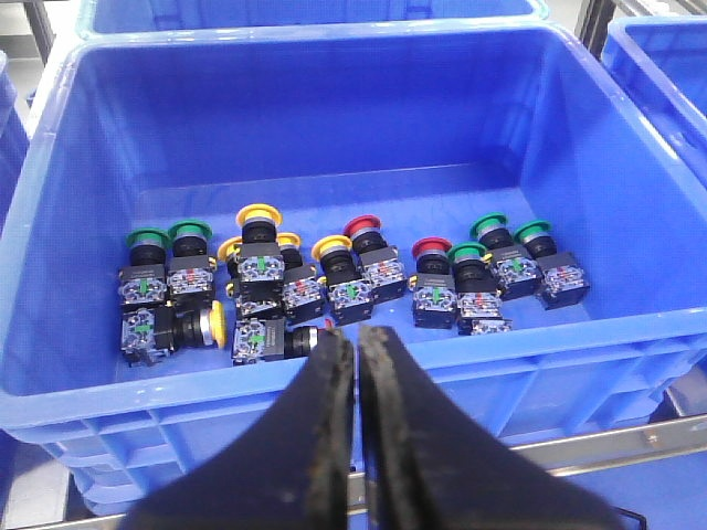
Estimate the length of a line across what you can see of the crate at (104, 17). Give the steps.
Physical size: about 39.6 cm
Edges: (80, 18), (531, 18)
Size in pixels = 531 - 80 = 451 px
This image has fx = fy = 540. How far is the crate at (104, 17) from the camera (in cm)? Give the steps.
Depth = focal length * physical size / size in pixels = 540 * 39.6 / 451 = 47.4 cm
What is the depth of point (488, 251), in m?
0.492
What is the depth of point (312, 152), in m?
0.551
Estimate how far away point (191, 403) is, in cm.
26.2
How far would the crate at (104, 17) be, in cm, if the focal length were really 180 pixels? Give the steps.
Depth = focal length * physical size / size in pixels = 180 * 39.6 / 451 = 15.8 cm
